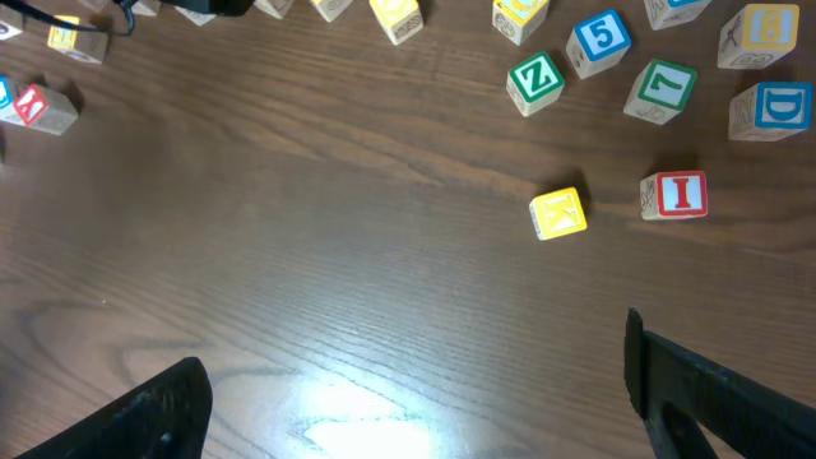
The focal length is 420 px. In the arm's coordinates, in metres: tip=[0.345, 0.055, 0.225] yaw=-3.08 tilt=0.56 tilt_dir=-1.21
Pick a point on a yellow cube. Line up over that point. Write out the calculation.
Yellow cube: pixel (559, 221)
Where the gripper would land: (458, 303)
Offset right in the picture ≈ 0.072 m
Offset up in the picture ≈ 0.061 m
Picture right, in the arm's axes = (cos(yaw), sin(yaw)) = (cos(-3.08), sin(-3.08)) = (-0.998, -0.062)
Picture up, in the arm's axes = (-sin(yaw), cos(yaw)) = (0.062, -0.998)
Move = offset right × picture right + offset up × picture up = 0.072 × (-0.998, -0.062) + 0.061 × (0.062, -0.998) = (-0.068, -0.065) m
Goal = tip + move = (0.345, 0.055) + (-0.068, -0.065) = (0.277, -0.010) m
Distance to move = √((-0.068)² + (-0.065)²) = 0.094 m
Already lined up (within 0.02 m)? 0.094 ≥ 0.02, so no
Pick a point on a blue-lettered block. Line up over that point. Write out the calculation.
Blue-lettered block: pixel (599, 43)
Where the gripper would land: (458, 303)
Offset right in the picture ≈ 0.101 m
Offset up in the picture ≈ 0.183 m
Picture right, in the arm's axes = (cos(yaw), sin(yaw)) = (cos(-3.08), sin(-3.08)) = (-0.998, -0.062)
Picture up, in the arm's axes = (-sin(yaw), cos(yaw)) = (0.062, -0.998)
Move = offset right × picture right + offset up × picture up = 0.101 × (-0.998, -0.062) + 0.183 × (0.062, -0.998) = (-0.089, -0.189) m
Goal = tip + move = (0.345, 0.055) + (-0.089, -0.189) = (0.256, -0.134) m
Distance to move = √((-0.089)² + (-0.189)²) = 0.209 m
Already lined up (within 0.02 m)? 0.209 ≥ 0.02, so no
